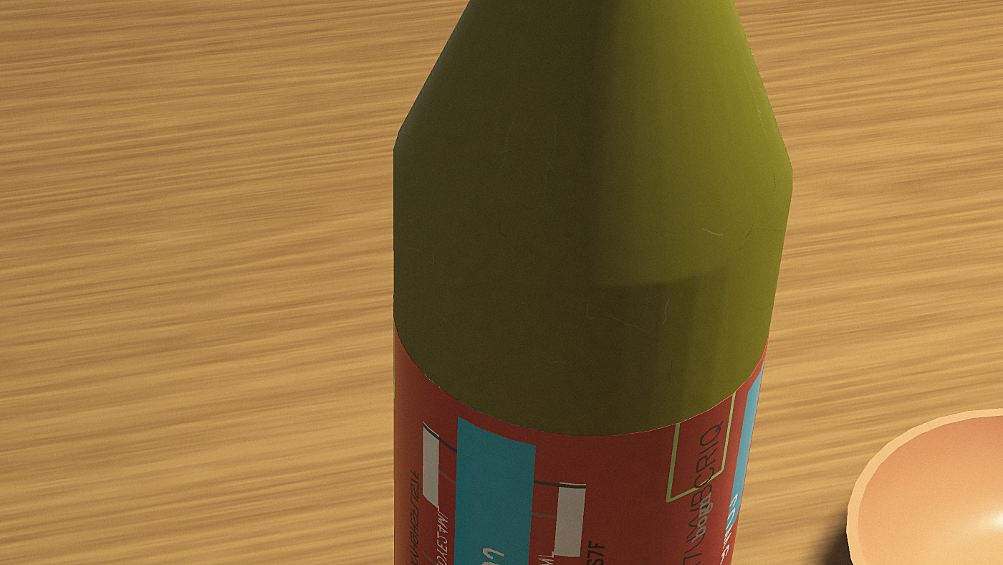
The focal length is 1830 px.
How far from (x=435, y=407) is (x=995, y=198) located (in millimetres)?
367

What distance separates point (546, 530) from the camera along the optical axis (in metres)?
0.357

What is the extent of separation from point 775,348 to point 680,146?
288mm

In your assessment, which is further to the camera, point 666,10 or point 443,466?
point 443,466

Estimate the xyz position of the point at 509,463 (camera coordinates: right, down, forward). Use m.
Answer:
(0.002, 0.034, 0.348)

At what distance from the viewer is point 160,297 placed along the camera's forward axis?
0.601 m

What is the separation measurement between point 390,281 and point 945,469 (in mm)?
194

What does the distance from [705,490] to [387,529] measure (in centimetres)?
18.0

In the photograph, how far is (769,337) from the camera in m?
0.596

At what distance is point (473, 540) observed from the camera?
366 mm

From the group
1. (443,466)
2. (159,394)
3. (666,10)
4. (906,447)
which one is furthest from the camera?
(159,394)

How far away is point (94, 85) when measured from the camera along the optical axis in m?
0.698

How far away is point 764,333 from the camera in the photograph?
35.4 cm

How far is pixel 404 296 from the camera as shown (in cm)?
35.0

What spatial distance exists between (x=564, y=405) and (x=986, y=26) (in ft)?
1.571

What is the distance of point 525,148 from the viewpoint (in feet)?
1.030

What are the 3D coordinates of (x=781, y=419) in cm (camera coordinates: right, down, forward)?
(8.7, 4.3, 56.6)

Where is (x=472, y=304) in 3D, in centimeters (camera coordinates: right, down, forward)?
(-0.5, 0.4, 32.9)

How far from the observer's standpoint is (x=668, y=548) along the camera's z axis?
36.6cm

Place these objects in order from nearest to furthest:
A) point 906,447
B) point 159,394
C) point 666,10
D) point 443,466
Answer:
point 666,10
point 443,466
point 906,447
point 159,394

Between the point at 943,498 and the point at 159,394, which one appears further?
the point at 159,394

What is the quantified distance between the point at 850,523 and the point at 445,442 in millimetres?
176
